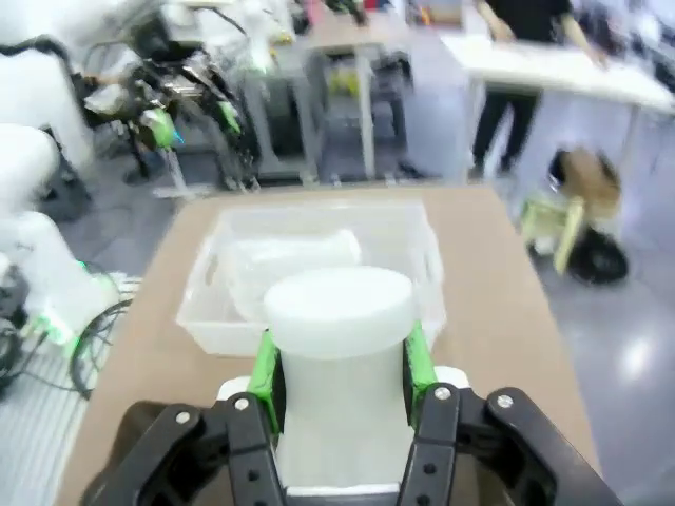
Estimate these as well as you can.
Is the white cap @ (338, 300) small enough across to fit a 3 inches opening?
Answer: Yes
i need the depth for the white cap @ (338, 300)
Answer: Approximately 12.0 centimetres.
